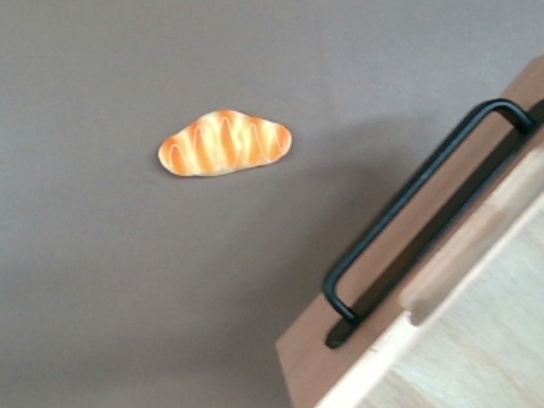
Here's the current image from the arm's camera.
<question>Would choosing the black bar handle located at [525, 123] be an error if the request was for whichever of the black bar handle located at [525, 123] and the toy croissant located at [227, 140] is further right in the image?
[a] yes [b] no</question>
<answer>b</answer>
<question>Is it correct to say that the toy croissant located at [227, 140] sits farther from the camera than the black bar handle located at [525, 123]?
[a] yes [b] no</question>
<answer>a</answer>
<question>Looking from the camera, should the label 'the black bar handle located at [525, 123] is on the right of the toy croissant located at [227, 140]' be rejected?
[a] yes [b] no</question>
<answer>b</answer>
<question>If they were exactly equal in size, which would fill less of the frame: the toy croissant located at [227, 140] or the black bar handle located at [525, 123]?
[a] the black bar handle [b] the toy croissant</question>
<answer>b</answer>
